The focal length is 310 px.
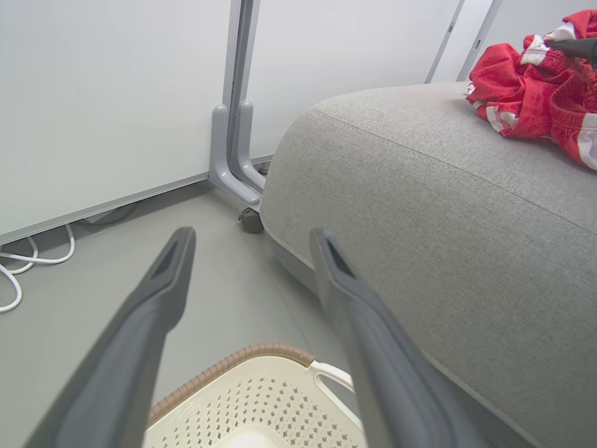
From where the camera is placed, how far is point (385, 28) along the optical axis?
969mm

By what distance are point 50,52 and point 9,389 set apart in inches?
18.17

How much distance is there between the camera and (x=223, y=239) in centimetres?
67.7

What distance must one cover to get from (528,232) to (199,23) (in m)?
0.577

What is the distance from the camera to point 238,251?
656mm

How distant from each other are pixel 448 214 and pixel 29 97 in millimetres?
562

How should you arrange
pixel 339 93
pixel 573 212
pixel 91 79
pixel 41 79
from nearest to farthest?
pixel 573 212 < pixel 41 79 < pixel 91 79 < pixel 339 93

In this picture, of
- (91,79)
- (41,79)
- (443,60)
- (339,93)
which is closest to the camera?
(41,79)

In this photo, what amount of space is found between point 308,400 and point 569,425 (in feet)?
0.830

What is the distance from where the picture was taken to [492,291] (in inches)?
12.82

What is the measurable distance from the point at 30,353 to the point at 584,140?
73.1 cm

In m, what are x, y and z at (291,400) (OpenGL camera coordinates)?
(-0.008, -0.201, -0.352)

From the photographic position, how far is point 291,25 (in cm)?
68.2

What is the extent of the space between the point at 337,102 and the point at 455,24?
116.5 cm

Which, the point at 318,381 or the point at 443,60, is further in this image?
the point at 443,60

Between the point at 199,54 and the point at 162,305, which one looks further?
the point at 199,54

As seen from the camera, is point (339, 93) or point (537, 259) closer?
point (537, 259)

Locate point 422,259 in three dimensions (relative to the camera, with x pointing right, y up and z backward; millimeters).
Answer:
(139, -39, -363)

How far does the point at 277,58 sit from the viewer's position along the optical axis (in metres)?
0.706

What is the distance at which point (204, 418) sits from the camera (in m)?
0.308

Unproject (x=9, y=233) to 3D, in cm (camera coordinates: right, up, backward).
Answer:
(-47.9, -1.6, -44.3)

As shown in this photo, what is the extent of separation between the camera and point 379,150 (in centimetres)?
37.8

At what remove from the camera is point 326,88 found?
920 mm
